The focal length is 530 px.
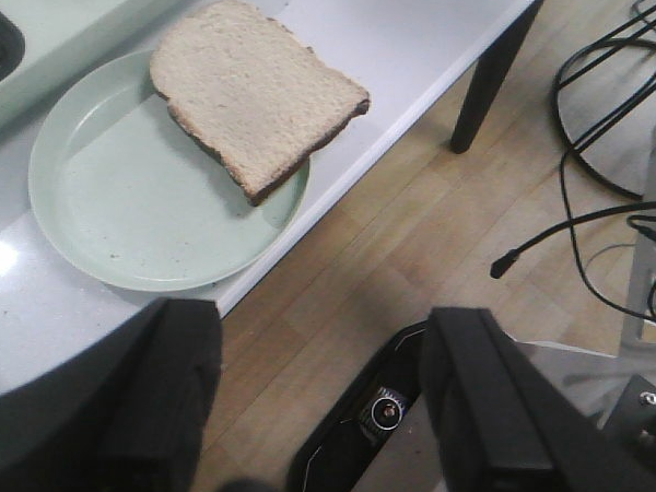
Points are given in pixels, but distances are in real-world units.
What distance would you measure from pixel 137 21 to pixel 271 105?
4.67 inches

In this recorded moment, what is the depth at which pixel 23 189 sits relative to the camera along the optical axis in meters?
0.366

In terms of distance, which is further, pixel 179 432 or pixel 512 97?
pixel 512 97

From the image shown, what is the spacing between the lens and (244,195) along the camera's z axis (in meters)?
0.372

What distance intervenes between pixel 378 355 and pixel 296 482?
0.908ft

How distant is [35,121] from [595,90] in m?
1.320

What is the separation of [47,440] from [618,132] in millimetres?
1453

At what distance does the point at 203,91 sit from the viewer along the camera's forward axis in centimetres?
36.9

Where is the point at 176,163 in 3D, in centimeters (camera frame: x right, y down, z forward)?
(-10.7, -5.9, 37.7)

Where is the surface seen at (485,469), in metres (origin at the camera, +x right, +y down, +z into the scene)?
(0.022, 0.030, 0.076)

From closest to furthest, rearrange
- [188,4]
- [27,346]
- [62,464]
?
[62,464]
[27,346]
[188,4]

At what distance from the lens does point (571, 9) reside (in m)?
1.411

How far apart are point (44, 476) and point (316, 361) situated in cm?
104.7

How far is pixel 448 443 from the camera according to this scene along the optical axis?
95 millimetres

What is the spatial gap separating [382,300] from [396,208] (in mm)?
211

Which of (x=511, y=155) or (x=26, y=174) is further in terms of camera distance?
(x=511, y=155)

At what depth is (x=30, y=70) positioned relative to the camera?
1.095 ft

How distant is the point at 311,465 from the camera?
3.049ft

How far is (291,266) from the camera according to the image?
3.773 ft

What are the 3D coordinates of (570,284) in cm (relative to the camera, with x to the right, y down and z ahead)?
(51.8, 8.2, 116.3)

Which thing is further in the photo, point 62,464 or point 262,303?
point 262,303

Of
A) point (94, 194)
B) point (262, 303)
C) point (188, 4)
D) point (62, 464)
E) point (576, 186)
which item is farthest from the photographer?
point (576, 186)

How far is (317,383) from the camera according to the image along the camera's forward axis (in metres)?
1.079
